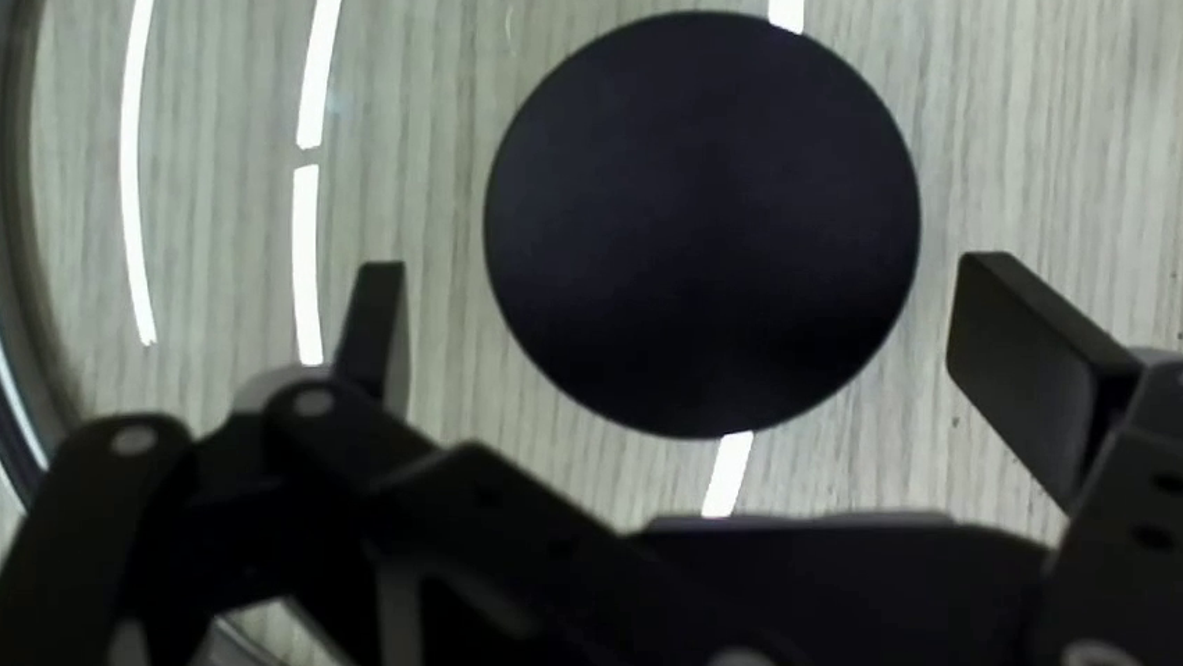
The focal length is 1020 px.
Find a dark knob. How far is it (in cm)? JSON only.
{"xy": [699, 221], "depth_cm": 13.4}
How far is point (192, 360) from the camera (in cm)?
20.4
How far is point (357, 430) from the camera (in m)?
0.111
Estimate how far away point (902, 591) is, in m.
0.090
